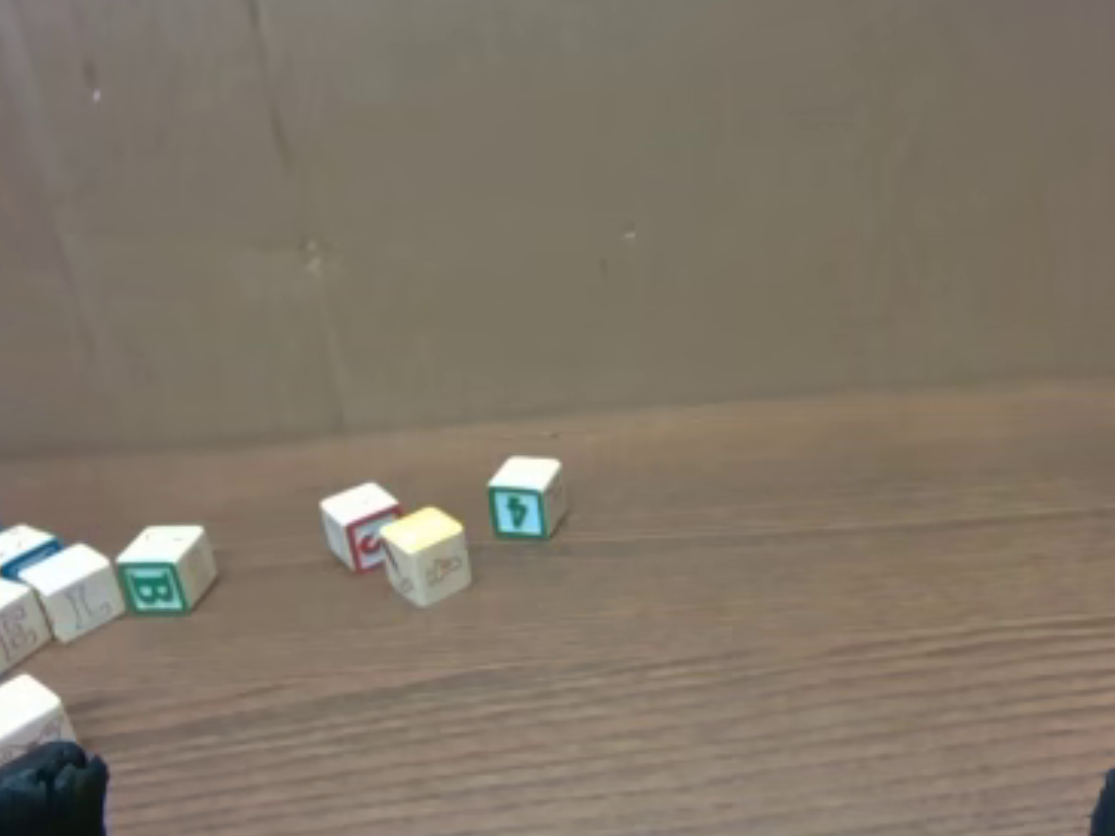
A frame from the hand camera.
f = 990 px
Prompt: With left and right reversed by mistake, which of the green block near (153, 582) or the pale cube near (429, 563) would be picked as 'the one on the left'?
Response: the pale cube

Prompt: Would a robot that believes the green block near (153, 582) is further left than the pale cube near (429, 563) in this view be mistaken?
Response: no

